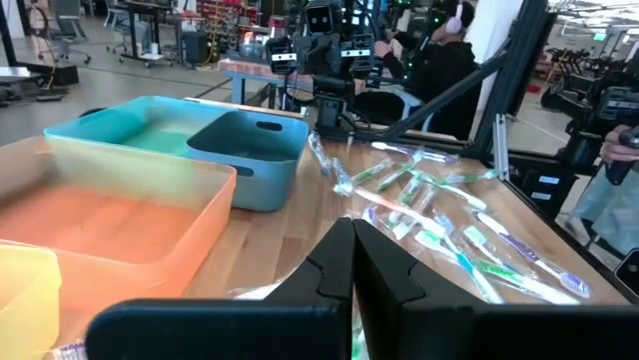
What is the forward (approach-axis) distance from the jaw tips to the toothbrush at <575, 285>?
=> 0.20 m
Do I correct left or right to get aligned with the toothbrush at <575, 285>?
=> Right
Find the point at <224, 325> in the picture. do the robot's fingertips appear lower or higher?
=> Higher
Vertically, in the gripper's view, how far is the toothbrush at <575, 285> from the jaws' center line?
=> Down 0.18 m
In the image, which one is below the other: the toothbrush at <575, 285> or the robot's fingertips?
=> The toothbrush at <575, 285>
